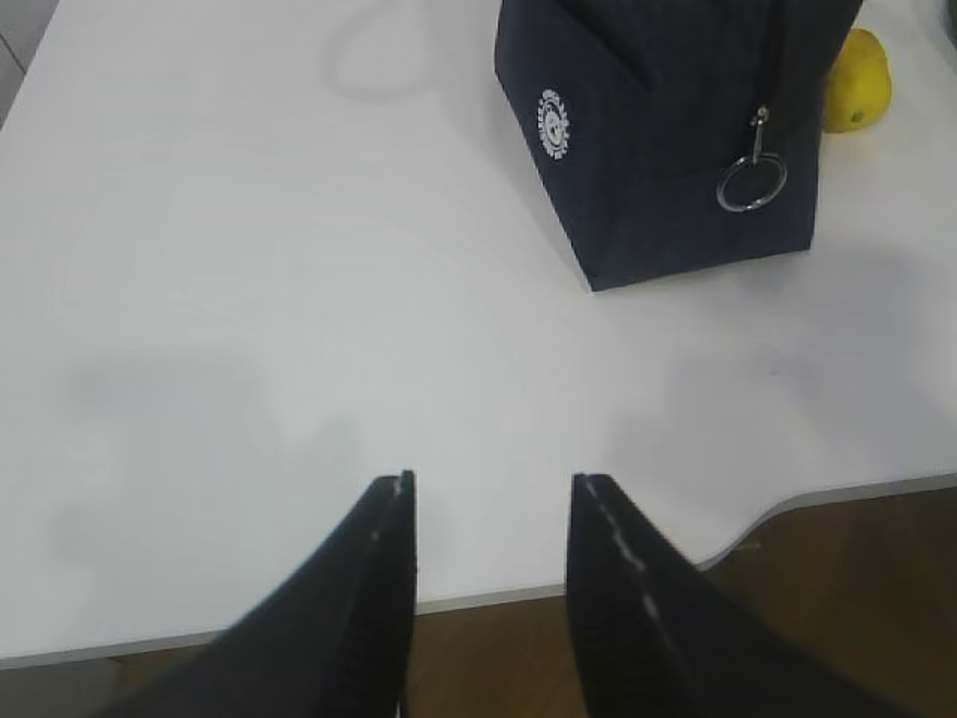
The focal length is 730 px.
1. i need the depth for the yellow lemon at pixel (857, 83)
Report lengths in cm.
Close to 41 cm.
2. i need the depth for the navy lunch bag at pixel (673, 136)
Report lengths in cm.
Close to 30 cm.
3. Would lining up on the navy lunch bag at pixel (673, 136) mean heading right?
Yes
4. Operator here: in the gripper camera, should I jog up or down to aim at the yellow lemon at pixel (857, 83)?
Go up to aim at the yellow lemon at pixel (857, 83).
5. Which way must you shift to be aligned with the yellow lemon at pixel (857, 83): left or right?
Going by the photo, right.
